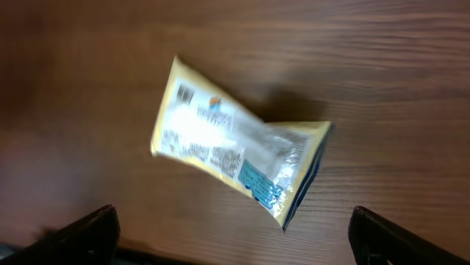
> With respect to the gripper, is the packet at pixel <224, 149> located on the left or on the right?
left
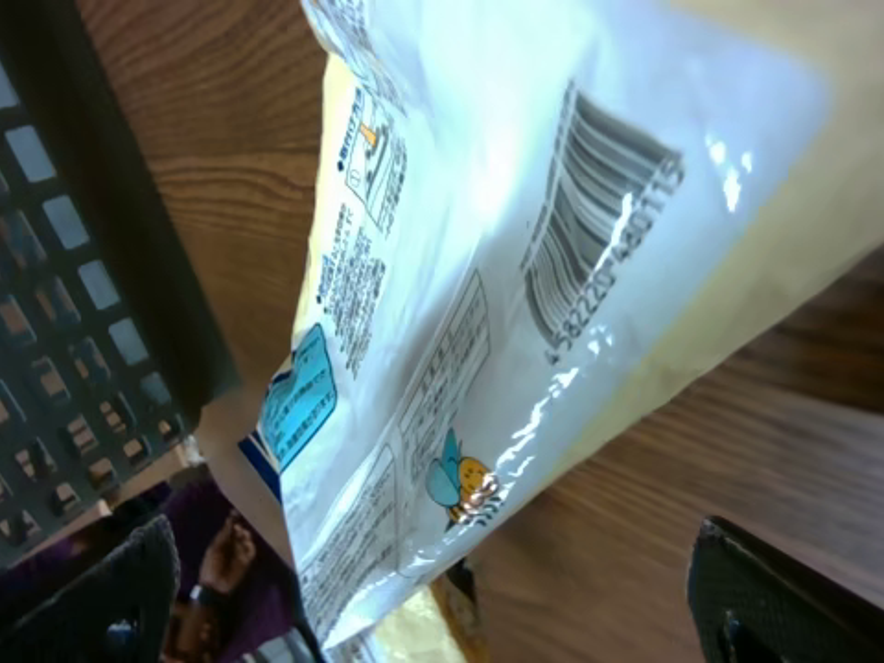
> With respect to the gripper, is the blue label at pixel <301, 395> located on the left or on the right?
left
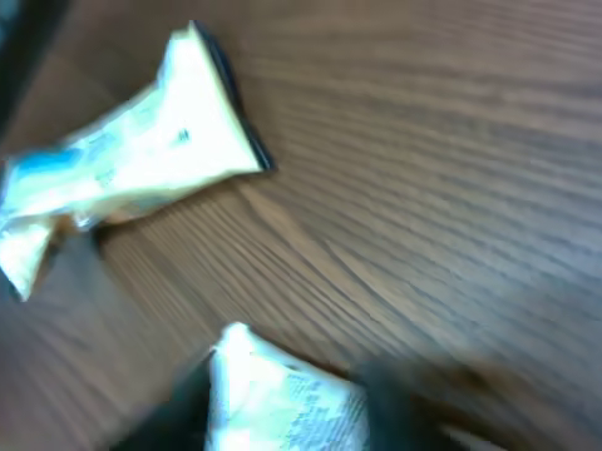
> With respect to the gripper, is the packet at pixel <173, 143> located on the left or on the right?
left
